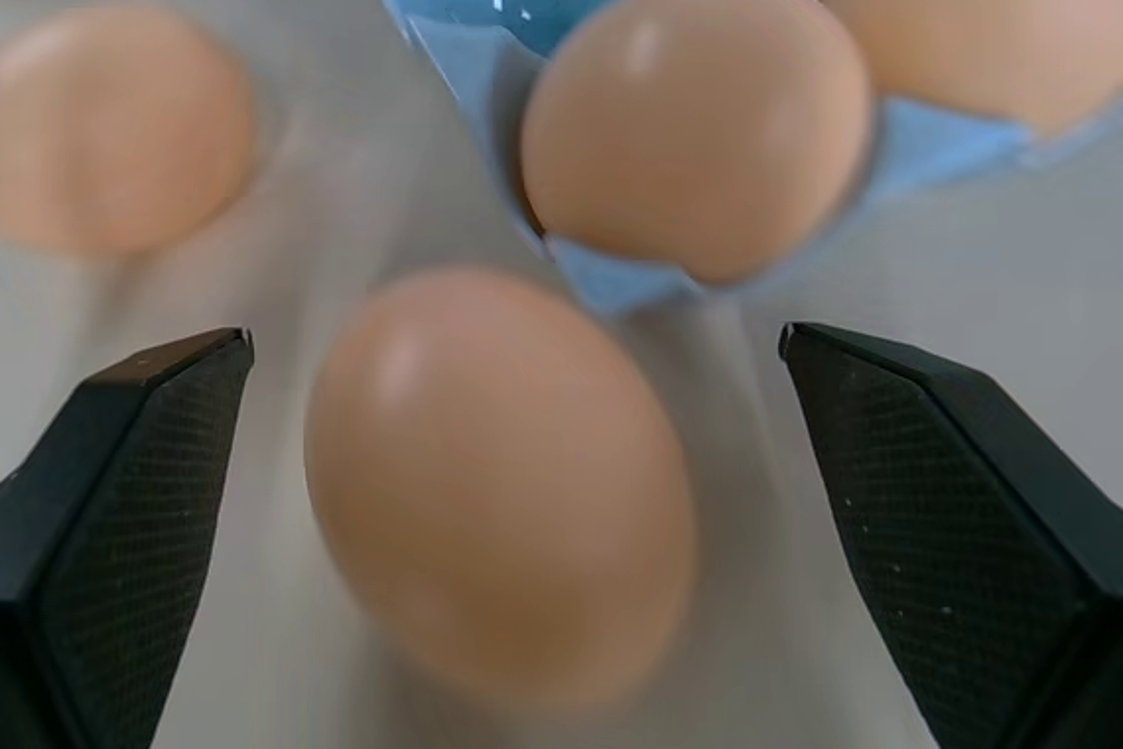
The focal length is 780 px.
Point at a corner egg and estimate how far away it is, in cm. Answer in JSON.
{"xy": [700, 119], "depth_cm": 8.4}
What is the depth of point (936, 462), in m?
0.070
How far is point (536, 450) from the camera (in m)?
0.075
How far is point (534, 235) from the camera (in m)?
0.103
